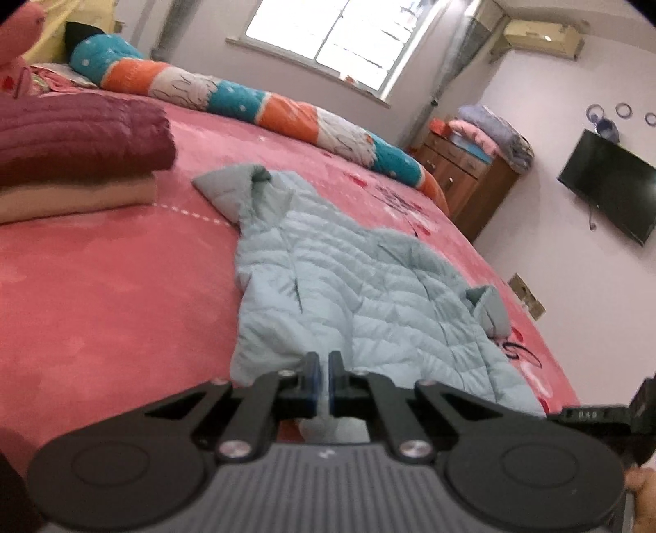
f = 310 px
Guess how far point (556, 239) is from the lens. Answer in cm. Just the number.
132.7

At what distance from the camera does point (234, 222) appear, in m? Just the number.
0.431

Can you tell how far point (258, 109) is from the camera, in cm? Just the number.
97.3

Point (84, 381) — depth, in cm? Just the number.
17.3

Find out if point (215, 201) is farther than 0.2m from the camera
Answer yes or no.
yes

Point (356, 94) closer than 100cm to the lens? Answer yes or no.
no

